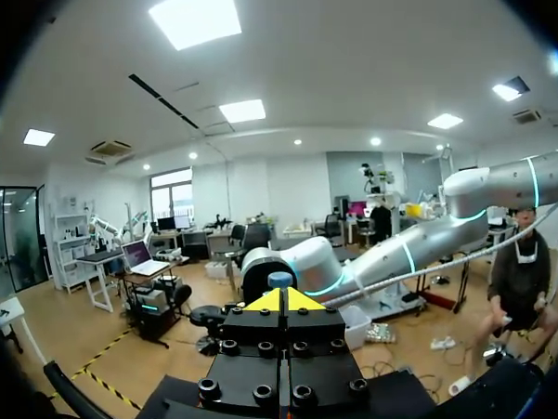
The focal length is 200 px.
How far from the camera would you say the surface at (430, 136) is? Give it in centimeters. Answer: About 336.9 cm from the camera.
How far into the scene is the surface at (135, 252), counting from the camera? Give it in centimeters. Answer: I'd say 150.4 cm.
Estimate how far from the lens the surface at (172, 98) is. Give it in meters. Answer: Around 1.887 m.
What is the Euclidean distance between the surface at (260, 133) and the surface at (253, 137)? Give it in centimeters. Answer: 24.9 cm
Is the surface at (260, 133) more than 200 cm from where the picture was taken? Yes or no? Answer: yes
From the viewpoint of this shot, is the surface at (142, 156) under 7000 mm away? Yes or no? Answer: yes
